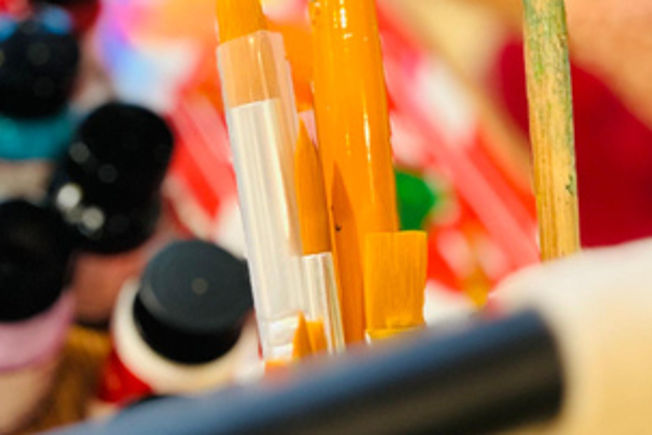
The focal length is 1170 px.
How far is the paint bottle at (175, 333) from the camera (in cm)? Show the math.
Edge pixels: (176, 238), (175, 394)
True size parallel to the image plane: about 4.9 cm
Apparent size = sqrt((176 - 175)^2 + (394 - 238)^2) = 156 px
Depth = focal length * true size / apparent size = 1170 * 4.9 / 156 = 36.8 cm
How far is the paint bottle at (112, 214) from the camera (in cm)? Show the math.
Edge pixels: (149, 108), (78, 321)
True size parallel to the image plane: about 8.0 cm
Apparent size = sqrt((149 - 78)^2 + (321 - 108)^2) = 225 px
Depth = focal length * true size / apparent size = 1170 * 8.0 / 225 = 41.6 cm
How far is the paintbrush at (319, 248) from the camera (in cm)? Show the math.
Edge pixels: (299, 119), (329, 352)
True size parallel to the image plane: about 4.9 cm
Apparent size = sqrt((329 - 299)^2 + (352 - 119)^2) = 235 px
Depth = focal length * true size / apparent size = 1170 * 4.9 / 235 = 24.4 cm
